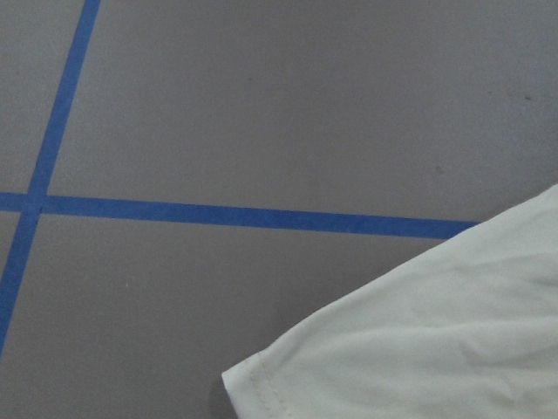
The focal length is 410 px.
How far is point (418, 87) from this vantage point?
0.744 feet

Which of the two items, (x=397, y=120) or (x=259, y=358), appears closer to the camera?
(x=259, y=358)

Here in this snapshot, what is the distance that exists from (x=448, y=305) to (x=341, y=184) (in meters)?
0.076

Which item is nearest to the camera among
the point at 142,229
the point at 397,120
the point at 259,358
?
the point at 259,358

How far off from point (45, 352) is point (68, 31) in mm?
182

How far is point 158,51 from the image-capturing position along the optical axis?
236 mm

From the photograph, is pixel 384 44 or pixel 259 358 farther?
pixel 384 44

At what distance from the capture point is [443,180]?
20.7 cm

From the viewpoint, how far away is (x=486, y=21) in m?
0.243

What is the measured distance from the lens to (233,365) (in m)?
0.179

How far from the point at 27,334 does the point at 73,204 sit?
64 mm

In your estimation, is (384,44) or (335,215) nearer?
(335,215)

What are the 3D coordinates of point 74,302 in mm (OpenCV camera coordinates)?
(-95, 42, 188)

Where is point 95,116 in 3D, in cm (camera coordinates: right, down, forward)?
(-10.0, -5.2, 22.1)

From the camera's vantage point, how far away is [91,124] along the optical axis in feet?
0.720

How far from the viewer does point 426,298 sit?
0.185 metres

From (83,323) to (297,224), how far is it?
0.358 ft

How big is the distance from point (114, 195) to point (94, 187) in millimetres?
12

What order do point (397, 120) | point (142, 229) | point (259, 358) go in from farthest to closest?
point (397, 120) → point (142, 229) → point (259, 358)

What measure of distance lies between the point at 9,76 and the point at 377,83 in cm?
20.9

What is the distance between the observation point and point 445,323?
7.13 inches

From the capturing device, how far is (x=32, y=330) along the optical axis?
0.184m

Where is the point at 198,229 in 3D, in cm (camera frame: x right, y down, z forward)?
(-4.0, 0.8, 19.9)
